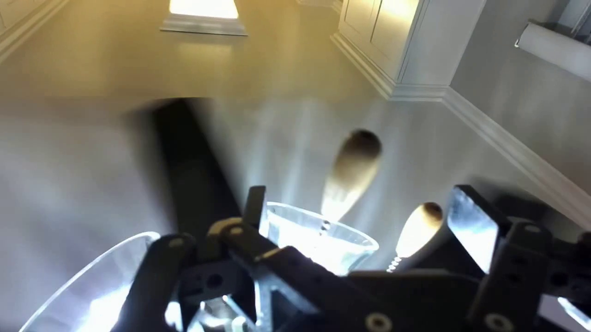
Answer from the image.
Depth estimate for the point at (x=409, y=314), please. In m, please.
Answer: Somewhere near 0.083 metres.
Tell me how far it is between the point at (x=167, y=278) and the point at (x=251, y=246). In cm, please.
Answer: Estimated: 2.7 centimetres.
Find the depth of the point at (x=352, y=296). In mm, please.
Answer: 77 millimetres.
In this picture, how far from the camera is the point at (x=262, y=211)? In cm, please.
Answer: It's about 13.5 centimetres away.
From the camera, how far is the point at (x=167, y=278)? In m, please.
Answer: 0.092 metres, roughly.
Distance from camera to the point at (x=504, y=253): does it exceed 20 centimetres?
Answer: no
